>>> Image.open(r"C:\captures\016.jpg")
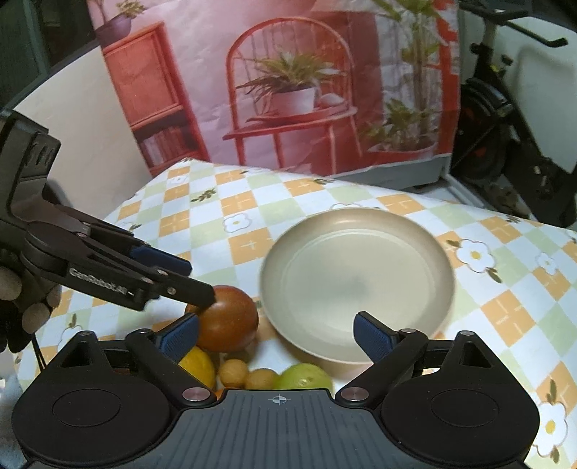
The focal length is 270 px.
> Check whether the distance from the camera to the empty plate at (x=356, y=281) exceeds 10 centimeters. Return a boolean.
True
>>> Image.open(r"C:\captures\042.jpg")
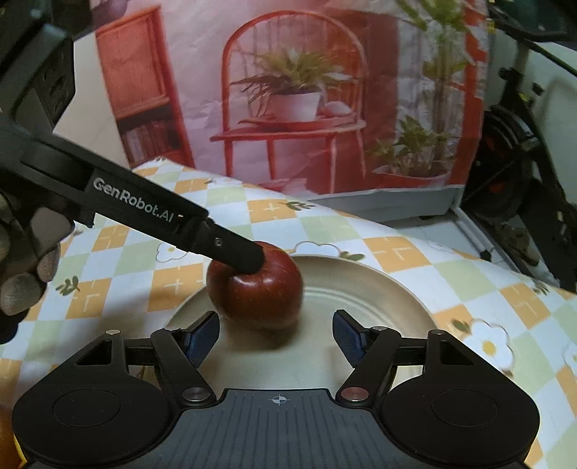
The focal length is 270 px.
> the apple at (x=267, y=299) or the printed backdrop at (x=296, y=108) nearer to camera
Looks like the apple.
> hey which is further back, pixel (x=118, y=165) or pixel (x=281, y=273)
Pixel (x=281, y=273) lies farther out.
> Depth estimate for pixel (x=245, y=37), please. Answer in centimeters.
It's 52.4 centimeters away.
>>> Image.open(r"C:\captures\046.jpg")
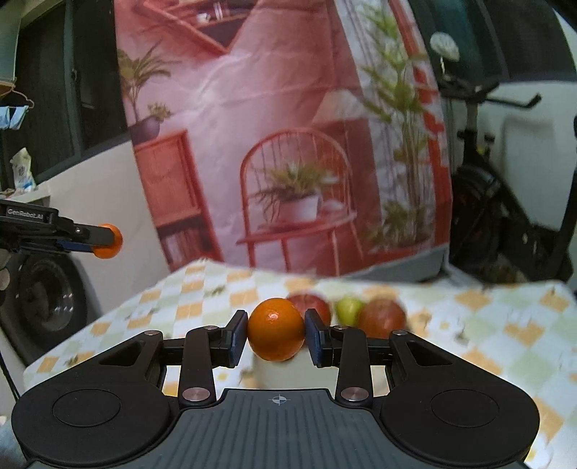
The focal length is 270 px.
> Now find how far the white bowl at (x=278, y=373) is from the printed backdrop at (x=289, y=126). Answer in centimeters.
That's roughly 79.8 centimeters.
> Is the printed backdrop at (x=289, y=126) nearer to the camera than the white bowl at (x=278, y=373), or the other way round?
Looks like the white bowl.
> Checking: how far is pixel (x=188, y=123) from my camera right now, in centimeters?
About 79.7 centimeters.
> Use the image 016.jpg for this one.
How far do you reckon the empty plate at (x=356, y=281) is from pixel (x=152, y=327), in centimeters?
I'd say 23.0 centimeters.
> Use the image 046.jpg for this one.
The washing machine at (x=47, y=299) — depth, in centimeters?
I'd say 99.8 centimeters.
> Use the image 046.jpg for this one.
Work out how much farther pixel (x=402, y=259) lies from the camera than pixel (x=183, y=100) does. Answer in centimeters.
Approximately 32.7 centimeters.
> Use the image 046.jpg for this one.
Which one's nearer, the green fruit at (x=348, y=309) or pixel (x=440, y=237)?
The green fruit at (x=348, y=309), I think.
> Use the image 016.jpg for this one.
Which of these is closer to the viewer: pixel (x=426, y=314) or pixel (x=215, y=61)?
That would be pixel (x=426, y=314).
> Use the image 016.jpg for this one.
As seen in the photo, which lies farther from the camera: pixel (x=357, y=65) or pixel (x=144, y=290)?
It would be pixel (x=357, y=65).
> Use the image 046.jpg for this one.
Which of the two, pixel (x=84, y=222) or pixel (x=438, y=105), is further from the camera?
Pixel (x=84, y=222), by depth.
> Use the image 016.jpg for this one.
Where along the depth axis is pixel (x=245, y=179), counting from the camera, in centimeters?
Maybe 47.9 centimeters.
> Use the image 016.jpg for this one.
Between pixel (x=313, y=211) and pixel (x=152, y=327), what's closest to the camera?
Pixel (x=152, y=327) is closest.
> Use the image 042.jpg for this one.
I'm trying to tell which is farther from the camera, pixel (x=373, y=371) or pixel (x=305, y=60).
pixel (x=305, y=60)
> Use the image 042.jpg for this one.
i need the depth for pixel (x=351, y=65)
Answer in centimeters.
It's roughly 59.8 centimeters from the lens.
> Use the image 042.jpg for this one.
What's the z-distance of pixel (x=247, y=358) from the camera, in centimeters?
Around 17.8 centimeters.
